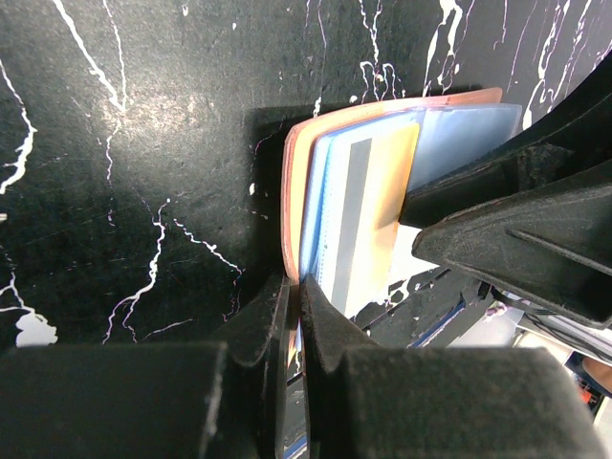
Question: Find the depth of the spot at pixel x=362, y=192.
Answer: Approximately 14.3 centimeters.

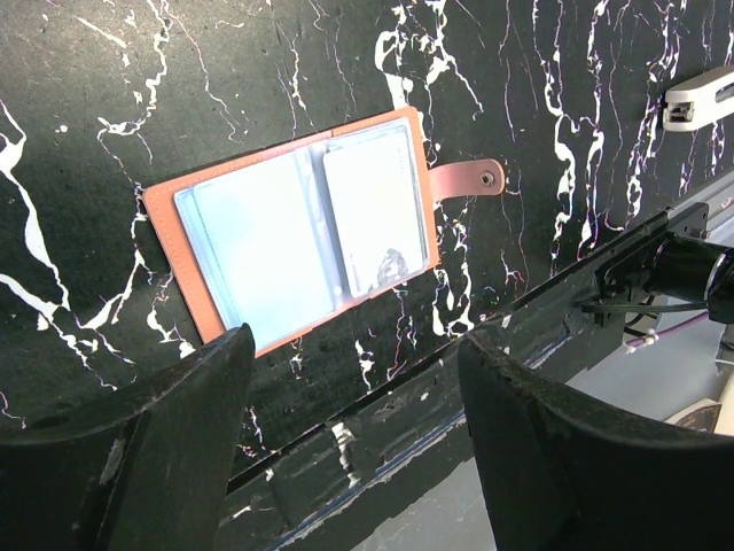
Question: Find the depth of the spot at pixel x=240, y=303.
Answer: Approximately 23.4 centimeters.

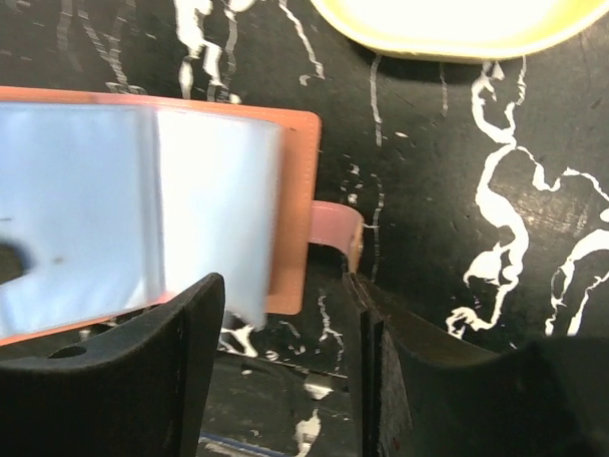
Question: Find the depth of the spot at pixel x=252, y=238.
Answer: Approximately 16.7 centimeters.

